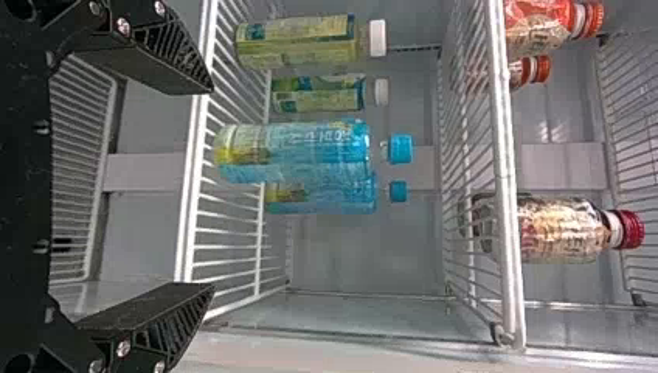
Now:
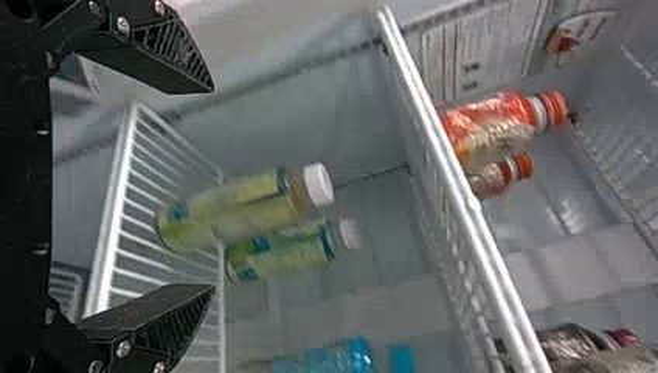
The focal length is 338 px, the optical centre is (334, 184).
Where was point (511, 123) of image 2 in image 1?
[552, 24]
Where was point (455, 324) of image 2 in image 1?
[438, 185]
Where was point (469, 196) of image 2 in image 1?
[504, 70]
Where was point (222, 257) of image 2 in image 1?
[269, 88]
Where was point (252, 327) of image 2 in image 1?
hidden
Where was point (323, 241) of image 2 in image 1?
[358, 92]
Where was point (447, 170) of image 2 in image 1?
[495, 47]
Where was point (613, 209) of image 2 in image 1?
[595, 129]
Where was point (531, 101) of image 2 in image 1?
[577, 8]
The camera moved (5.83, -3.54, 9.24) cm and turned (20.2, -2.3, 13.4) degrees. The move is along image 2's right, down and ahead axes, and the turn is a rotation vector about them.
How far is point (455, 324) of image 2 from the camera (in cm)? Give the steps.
Same point in image 1: (438, 185)
Lens distortion: small
With the camera's turn undone = (438, 185) rotated by (-20.2, 2.3, -13.4) degrees = (471, 281)
Shift in y = 281 − 324 = -43 px
Pixels from centre = 281 − 184 = 97 px
Depth = (focal length × move down − pixels from centre × move ahead) ÷ shift = (338 × (-3.54) − 97 × 9.24) ÷ (-43) = (-1196.52 − 896.28) ÷ (-43) = -2092.8 ÷ (-43) = 48.7 cm
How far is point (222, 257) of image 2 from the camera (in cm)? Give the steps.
Same point in image 1: (269, 88)
Lens distortion: small
With the camera's turn undone = (269, 88) rotated by (-20.2, 2.3, -13.4) degrees = (279, 224)
Shift in x = 279 − 222 = 57 px
Pixels from centre = 279 − 334 = -55 px
Depth = (focal length × move right − pixels from centre × move ahead) ÷ shift = (338 × 5.83 − (-55) × 9.24) ÷ 57 = (1970.54 − (-508.2)) ÷ 57 = 2478.74 ÷ 57 = 43.5 cm
